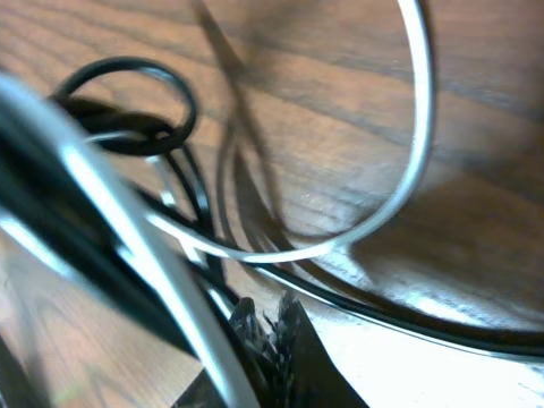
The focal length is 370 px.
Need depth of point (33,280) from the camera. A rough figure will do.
Approximately 35 cm.
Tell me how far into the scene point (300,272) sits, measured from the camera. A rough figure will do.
Depth: 12 cm.
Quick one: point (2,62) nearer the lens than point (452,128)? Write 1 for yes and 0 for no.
0
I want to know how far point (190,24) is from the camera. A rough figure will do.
13 cm.
